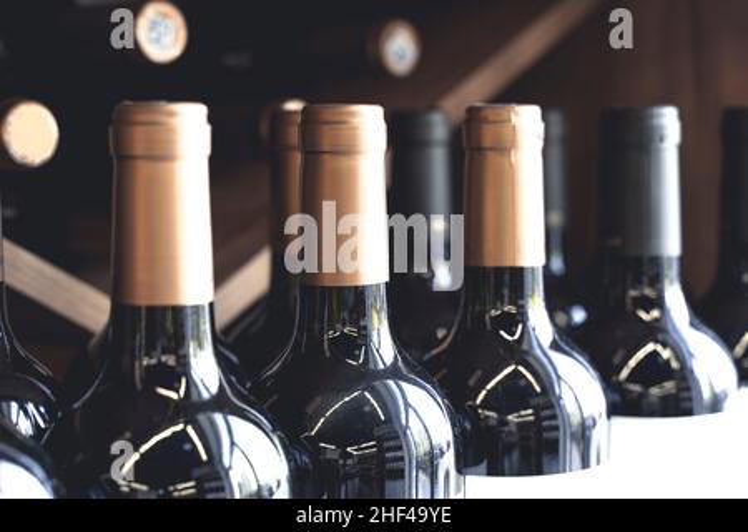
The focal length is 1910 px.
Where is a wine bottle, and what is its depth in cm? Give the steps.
Location: (163, 334)
Endpoints: (153, 102), (173, 494)
Apparent size = √((173 - 153)² + (494 - 102)²) = 393 px
Actual size ≈ 11.9 cm
Distance = focal length · actual size / apparent size = 1910 · 11.9 / 393 = 57.8 cm
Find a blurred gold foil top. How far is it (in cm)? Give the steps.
Location: (162, 205)
Endpoints: (158, 102), (163, 305)
Apparent size = √((163 - 158)² + (305 - 102)²) = 203 px
Actual size ≈ 6.0 cm
Distance = focal length · actual size / apparent size = 1910 · 6.0 / 203 = 56.5 cm
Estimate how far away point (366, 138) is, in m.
0.601
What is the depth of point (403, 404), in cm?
62.0
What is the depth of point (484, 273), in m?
0.683
